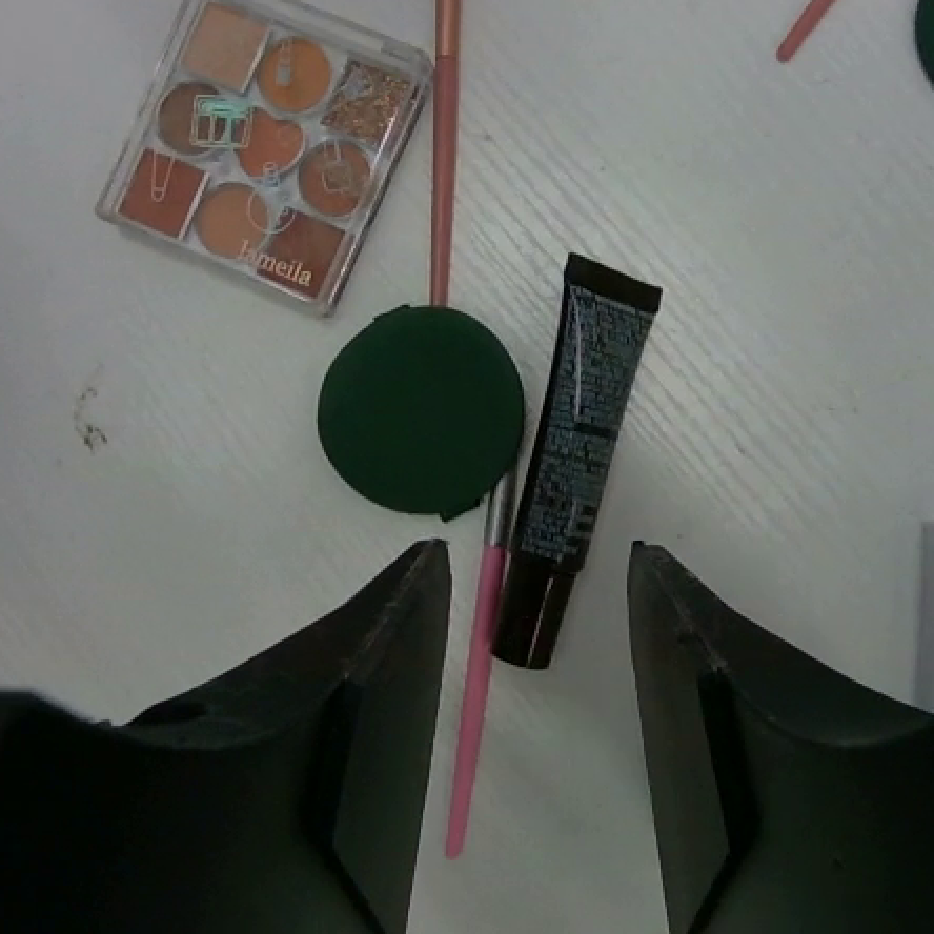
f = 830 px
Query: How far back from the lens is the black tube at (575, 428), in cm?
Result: 19.6 centimetres
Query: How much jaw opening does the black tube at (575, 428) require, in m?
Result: 0.019 metres
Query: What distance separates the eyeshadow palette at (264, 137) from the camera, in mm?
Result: 211 millimetres
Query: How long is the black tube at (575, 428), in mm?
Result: 98 millimetres
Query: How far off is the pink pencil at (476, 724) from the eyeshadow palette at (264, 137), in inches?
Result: 6.3 inches
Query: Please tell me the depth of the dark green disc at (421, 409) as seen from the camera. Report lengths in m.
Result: 0.207 metres
